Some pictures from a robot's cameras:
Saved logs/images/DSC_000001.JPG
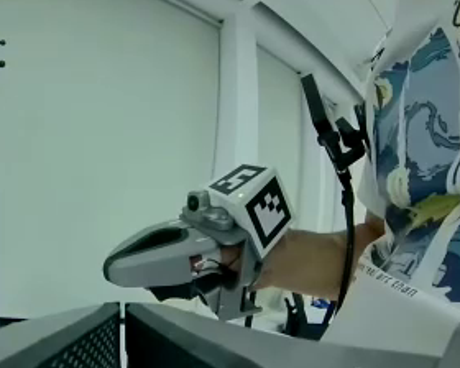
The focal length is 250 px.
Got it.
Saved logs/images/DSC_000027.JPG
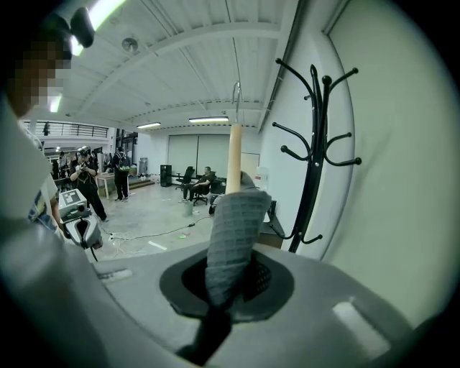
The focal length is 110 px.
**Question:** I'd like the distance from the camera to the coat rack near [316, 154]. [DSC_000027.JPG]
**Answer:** Its depth is about 27cm.

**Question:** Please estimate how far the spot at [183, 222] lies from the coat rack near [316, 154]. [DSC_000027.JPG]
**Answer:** That's roughly 242cm.

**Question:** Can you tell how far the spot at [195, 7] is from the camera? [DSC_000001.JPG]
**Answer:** The depth is 143cm.

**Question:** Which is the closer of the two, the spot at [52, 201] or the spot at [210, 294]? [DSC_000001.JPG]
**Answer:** It looks like the spot at [210, 294] is nearer.

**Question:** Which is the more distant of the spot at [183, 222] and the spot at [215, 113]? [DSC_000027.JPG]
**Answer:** It's the spot at [215, 113].

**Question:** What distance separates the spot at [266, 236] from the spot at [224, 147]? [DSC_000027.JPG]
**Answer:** Straight line: 402cm.

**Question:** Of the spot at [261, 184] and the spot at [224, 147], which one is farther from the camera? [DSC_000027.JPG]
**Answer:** The spot at [224, 147] is more distant.

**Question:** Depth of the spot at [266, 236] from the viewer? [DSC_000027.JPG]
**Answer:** It's 87cm away.

